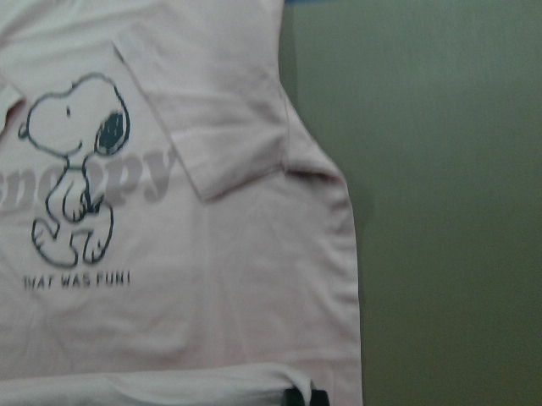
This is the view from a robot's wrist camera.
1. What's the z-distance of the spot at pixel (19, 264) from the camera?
35.3 centimeters
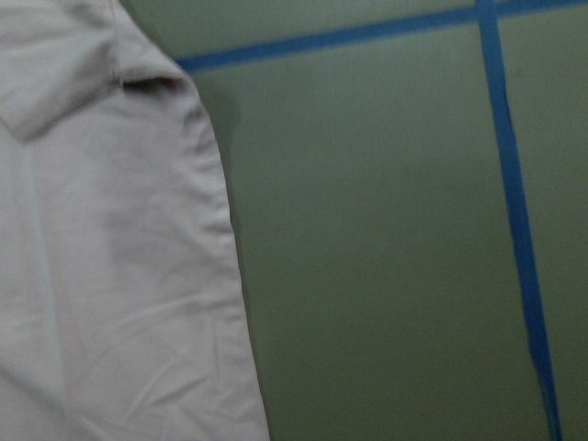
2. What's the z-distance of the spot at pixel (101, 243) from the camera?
24.7 centimeters
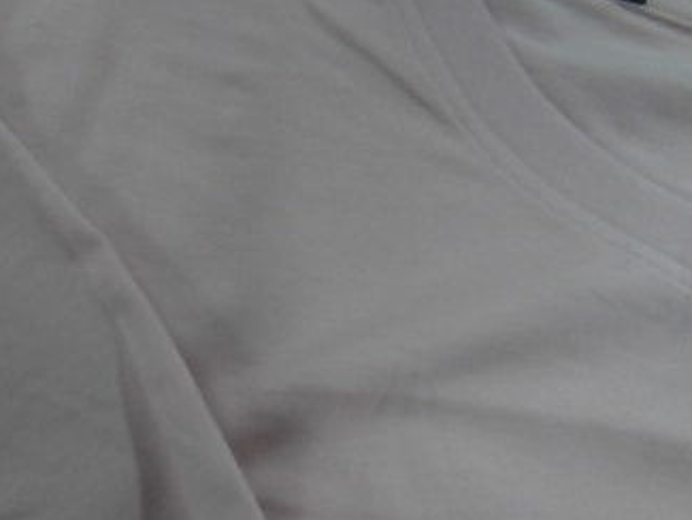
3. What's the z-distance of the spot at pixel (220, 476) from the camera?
19.0 centimeters
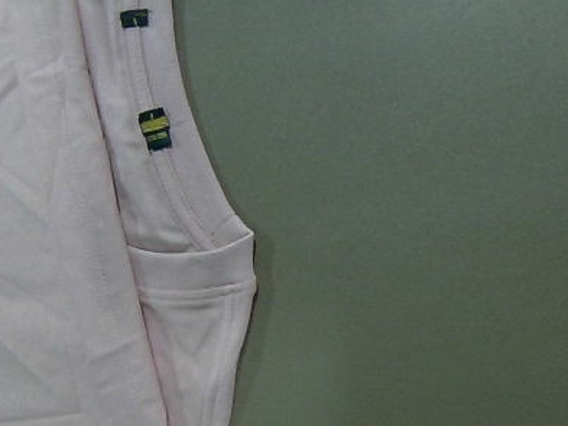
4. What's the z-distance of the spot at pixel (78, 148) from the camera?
30.8 centimeters
